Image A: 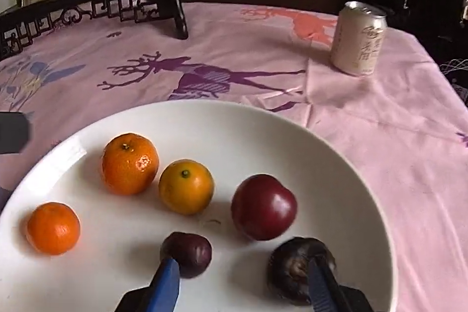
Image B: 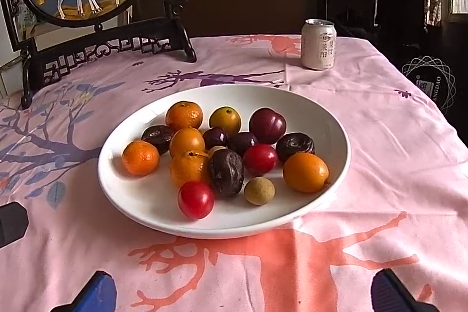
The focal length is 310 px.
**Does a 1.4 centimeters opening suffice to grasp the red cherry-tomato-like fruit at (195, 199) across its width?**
Nope.

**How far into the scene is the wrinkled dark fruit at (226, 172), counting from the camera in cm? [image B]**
25.7

